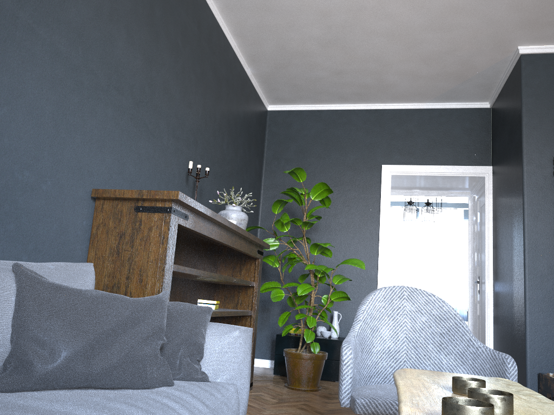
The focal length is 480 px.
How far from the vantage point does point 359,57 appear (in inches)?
176

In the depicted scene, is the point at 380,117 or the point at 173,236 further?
the point at 380,117

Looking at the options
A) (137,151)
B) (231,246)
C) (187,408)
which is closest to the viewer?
(187,408)

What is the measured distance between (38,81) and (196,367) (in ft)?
4.30

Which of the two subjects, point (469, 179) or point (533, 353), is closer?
point (533, 353)

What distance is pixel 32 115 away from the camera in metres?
1.93

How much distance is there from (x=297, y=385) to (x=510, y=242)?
7.31 ft

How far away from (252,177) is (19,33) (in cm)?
343

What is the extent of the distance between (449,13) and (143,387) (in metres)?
3.56

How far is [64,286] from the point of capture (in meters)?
1.39

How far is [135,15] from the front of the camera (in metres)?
2.69

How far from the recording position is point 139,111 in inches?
109

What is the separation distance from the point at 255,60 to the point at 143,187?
2.36 metres

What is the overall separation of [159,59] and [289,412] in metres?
2.40

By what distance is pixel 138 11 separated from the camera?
2.71 m

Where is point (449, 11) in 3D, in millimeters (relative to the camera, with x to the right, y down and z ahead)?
(1329, -1572, 3700)

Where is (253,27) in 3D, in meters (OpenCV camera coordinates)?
(-0.20, -1.61, 4.12)

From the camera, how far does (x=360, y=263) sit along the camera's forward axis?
3.91 meters

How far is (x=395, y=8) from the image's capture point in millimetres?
3711

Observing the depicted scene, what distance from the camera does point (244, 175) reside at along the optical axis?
4.91 metres

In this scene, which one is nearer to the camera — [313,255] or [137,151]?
[137,151]

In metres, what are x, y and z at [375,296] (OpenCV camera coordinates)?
(0.41, 0.34, 2.02)

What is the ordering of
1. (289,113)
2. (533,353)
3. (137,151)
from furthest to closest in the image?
(289,113), (533,353), (137,151)
